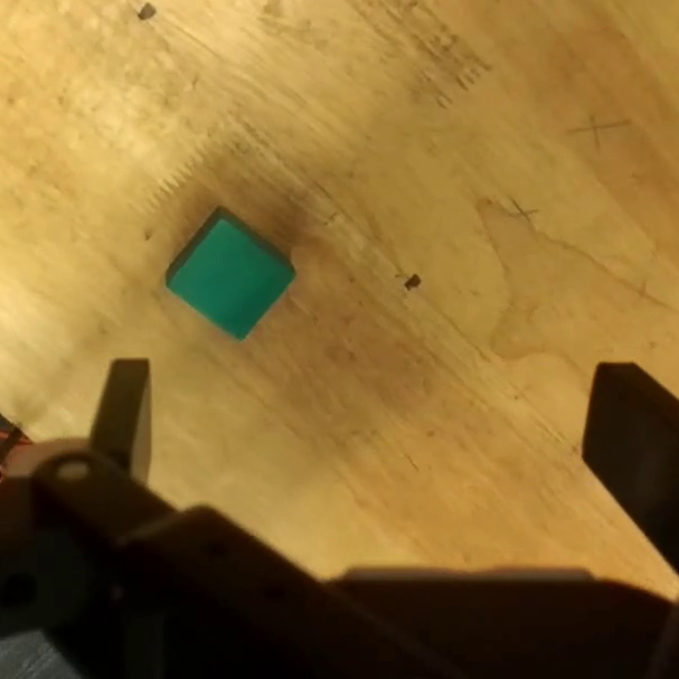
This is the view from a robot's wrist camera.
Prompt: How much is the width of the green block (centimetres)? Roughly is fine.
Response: 4 cm

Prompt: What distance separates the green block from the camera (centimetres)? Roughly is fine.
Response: 28 cm

